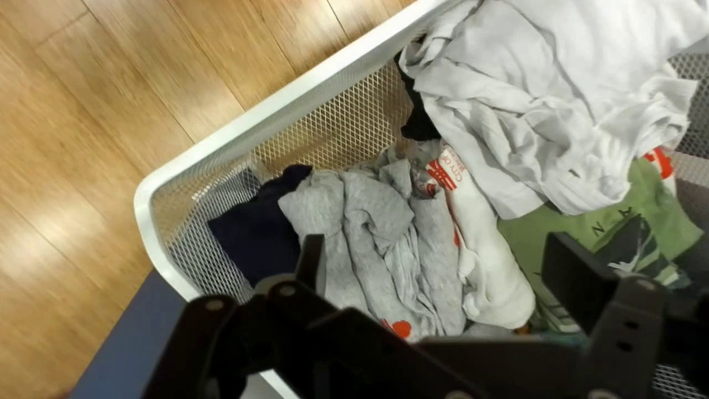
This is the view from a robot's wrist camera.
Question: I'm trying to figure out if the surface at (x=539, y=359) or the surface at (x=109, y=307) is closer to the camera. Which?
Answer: surface at (x=539, y=359)

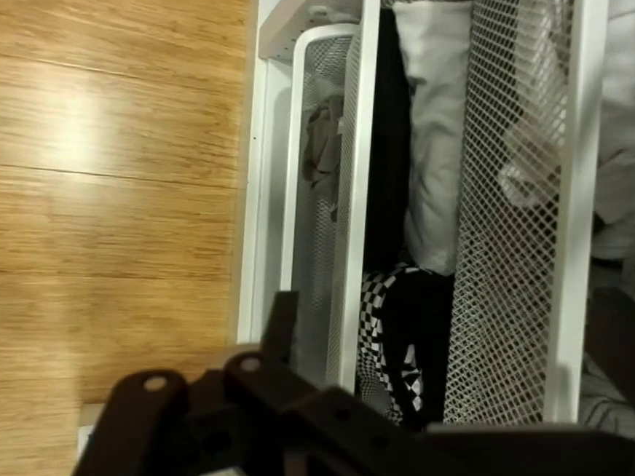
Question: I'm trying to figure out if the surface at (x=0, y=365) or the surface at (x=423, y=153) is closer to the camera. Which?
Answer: surface at (x=423, y=153)

